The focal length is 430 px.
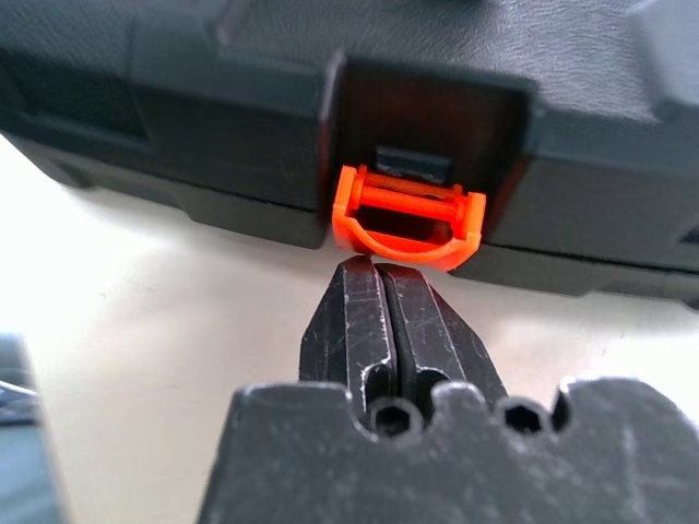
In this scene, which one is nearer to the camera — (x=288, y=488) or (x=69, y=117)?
(x=288, y=488)

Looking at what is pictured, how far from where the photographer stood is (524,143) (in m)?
0.073

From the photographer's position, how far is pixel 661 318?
0.124m

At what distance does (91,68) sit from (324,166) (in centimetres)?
4.7

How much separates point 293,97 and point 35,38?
0.052 meters

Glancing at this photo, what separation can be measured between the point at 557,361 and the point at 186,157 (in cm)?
10.6

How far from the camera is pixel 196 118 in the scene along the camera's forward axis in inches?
3.19

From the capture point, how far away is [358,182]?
87 mm

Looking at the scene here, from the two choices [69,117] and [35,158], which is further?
[35,158]

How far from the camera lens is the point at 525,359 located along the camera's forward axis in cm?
11.5

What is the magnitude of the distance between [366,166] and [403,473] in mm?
63

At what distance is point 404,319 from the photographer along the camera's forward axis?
0.070 m

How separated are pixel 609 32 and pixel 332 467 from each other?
0.294ft

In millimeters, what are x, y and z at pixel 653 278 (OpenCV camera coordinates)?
(71, 4, 99)

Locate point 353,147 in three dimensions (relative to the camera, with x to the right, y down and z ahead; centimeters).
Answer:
(0.2, -2.3, 8.9)

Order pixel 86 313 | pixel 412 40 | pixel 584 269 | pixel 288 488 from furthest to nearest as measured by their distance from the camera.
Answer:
pixel 86 313 > pixel 584 269 > pixel 412 40 > pixel 288 488

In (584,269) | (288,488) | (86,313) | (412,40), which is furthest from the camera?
(86,313)

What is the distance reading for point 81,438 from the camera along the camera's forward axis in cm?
10.6

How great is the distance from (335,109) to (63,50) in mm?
53

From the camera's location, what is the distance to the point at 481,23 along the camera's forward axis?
79 mm

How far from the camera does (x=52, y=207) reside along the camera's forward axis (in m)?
0.135

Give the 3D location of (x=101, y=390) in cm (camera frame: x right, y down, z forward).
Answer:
(-6.3, 3.3, 11.1)

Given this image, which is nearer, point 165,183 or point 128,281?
point 165,183
